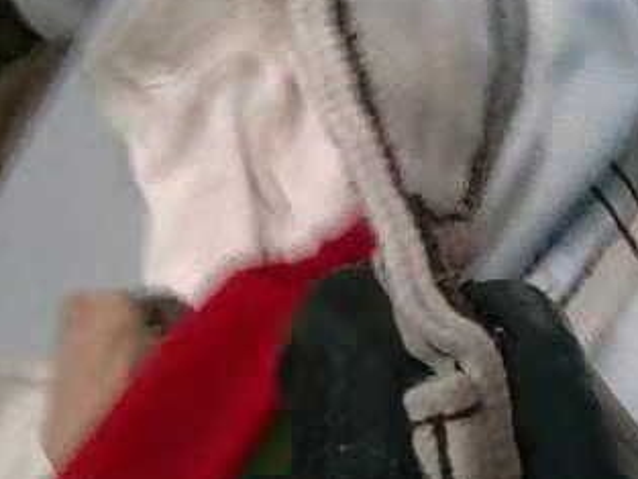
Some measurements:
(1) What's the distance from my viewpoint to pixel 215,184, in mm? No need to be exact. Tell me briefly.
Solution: The camera sees pixel 215,184 at a depth of 299 mm.
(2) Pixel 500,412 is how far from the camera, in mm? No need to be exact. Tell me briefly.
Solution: In camera coordinates, pixel 500,412 has a depth of 64 mm.
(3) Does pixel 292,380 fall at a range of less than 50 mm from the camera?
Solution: No.
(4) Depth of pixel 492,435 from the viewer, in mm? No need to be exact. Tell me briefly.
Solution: The distance between the lens and pixel 492,435 is 63 mm.
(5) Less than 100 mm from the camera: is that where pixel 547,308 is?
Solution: Yes.
